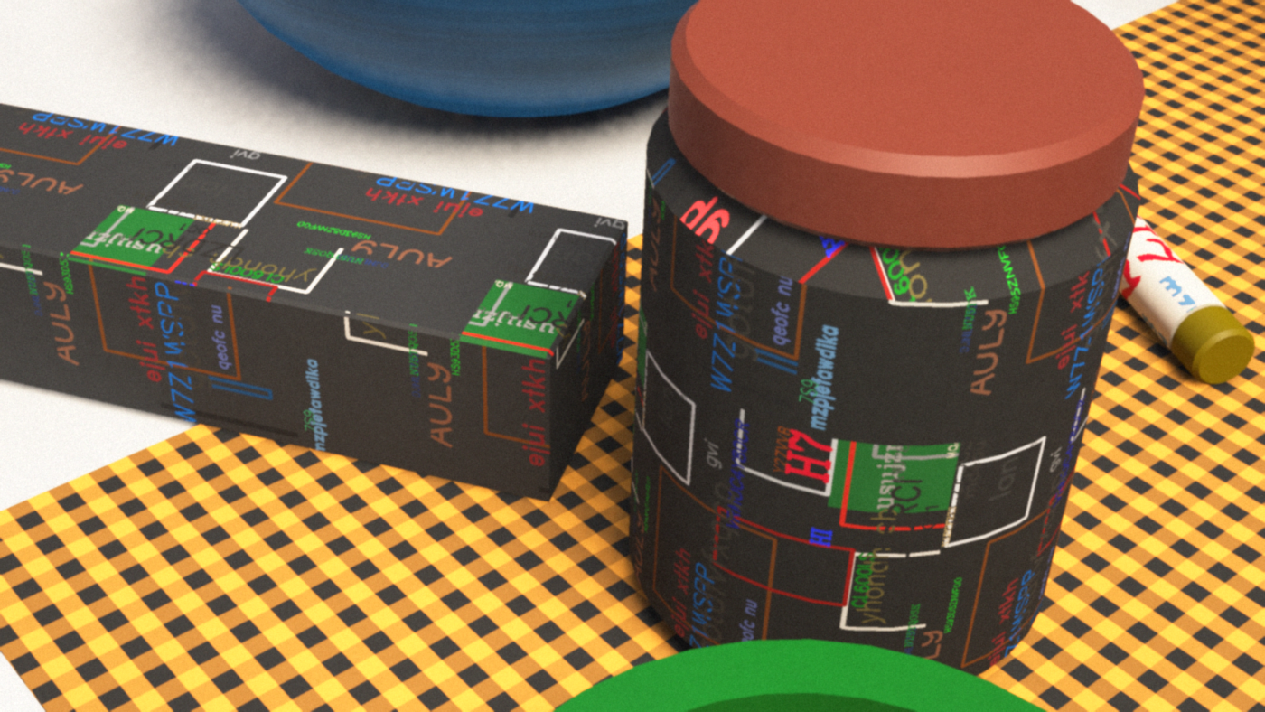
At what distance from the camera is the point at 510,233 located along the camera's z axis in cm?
34.0

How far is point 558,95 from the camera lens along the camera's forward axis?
415mm

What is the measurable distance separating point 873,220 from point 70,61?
30.5 cm

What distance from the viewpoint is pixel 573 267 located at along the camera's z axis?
0.331 metres

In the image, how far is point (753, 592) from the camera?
0.907 ft

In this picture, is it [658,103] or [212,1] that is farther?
[212,1]

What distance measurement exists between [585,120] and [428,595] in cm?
17.9

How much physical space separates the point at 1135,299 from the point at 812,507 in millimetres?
150

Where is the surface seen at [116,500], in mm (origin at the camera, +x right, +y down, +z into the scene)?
(-98, 27, 326)

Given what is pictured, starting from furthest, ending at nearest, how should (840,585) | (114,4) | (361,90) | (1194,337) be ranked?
(114,4)
(361,90)
(1194,337)
(840,585)

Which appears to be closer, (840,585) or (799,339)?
(799,339)

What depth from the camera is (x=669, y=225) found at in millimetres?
255

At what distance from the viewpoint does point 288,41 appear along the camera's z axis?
423 mm

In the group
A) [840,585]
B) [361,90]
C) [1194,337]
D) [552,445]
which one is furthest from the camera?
[361,90]

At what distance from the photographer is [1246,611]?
0.313m

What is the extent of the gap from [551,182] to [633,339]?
0.227ft

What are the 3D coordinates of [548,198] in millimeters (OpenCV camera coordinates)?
(-21, -38, 421)

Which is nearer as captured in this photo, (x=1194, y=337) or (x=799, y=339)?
(x=799, y=339)

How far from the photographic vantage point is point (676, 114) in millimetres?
254

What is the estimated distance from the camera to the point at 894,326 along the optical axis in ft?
0.785

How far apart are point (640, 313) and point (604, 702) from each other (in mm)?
75

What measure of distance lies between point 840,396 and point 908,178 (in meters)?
0.036

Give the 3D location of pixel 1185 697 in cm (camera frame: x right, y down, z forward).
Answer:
(9.5, 5.9, 29.6)
